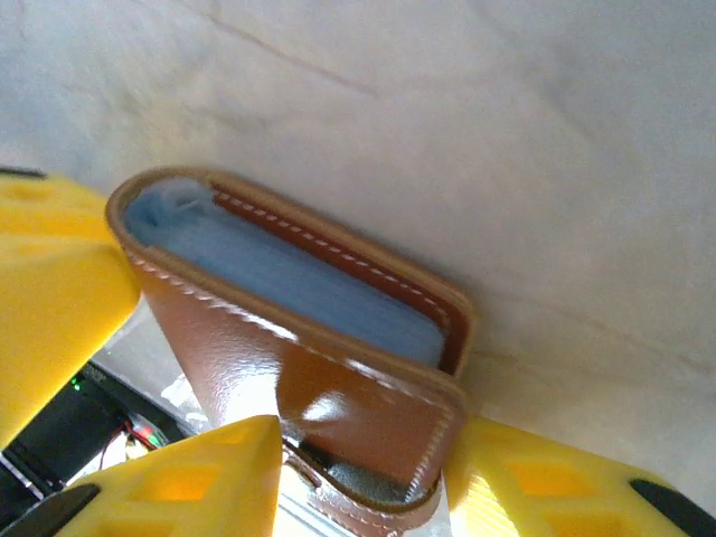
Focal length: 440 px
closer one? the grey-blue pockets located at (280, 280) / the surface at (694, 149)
the surface at (694, 149)
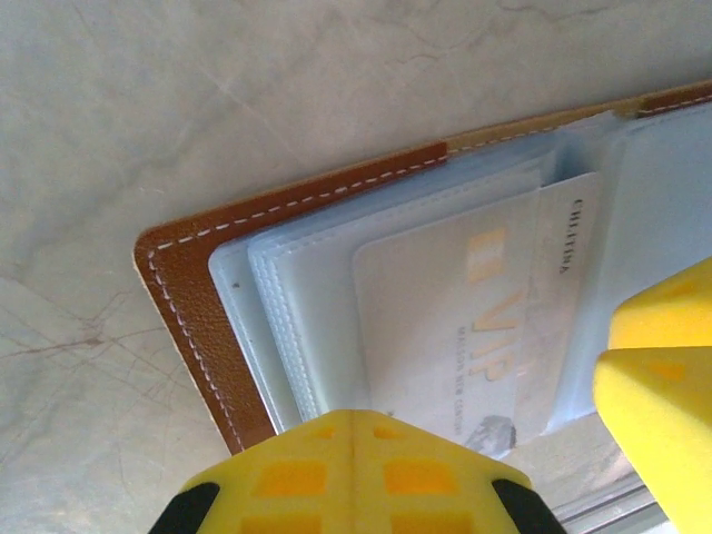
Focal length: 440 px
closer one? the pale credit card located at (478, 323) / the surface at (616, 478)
the pale credit card located at (478, 323)
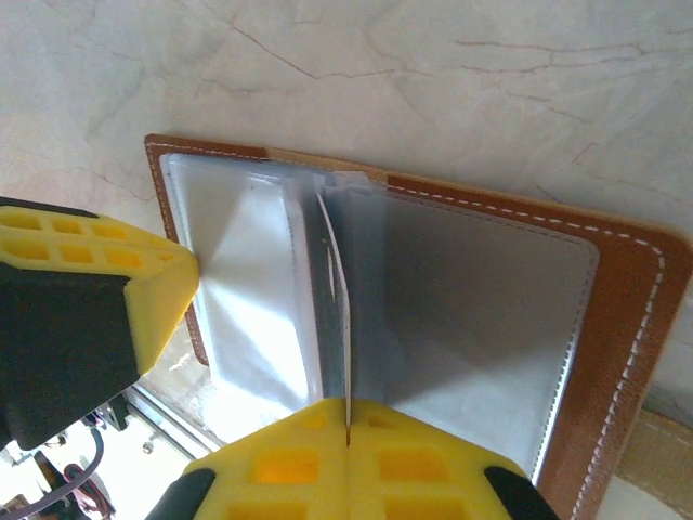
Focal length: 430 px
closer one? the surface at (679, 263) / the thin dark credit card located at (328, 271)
the surface at (679, 263)
